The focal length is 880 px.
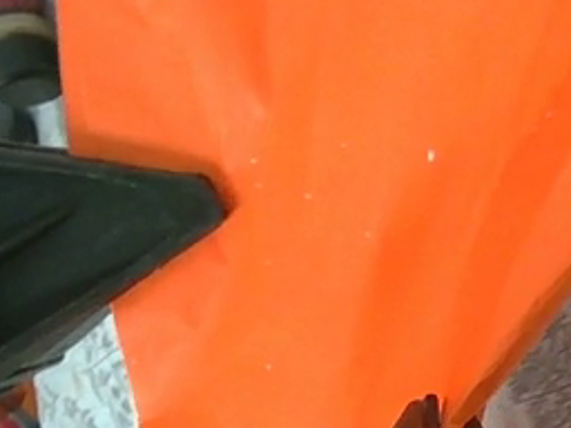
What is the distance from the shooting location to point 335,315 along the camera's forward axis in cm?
20.5

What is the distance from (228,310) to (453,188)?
0.241 feet

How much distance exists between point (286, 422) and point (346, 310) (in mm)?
34

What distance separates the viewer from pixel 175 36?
227 millimetres

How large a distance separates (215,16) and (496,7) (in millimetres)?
75

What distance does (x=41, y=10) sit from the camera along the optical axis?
55.1 centimetres

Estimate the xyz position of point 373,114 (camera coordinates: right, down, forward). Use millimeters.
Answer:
(20, -22, 195)

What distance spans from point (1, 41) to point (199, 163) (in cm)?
35.1

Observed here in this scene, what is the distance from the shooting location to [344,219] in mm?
202

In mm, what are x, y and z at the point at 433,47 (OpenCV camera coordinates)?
(31, -34, 184)

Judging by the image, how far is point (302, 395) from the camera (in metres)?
0.212

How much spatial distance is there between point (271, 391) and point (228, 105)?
0.070 meters

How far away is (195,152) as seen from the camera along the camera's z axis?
22.8cm

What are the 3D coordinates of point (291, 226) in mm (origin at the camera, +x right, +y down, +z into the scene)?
(2, 3, 214)

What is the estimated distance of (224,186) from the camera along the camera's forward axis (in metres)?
0.226

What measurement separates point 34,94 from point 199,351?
0.357 meters

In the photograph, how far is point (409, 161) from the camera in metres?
0.188

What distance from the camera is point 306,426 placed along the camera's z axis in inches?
8.29
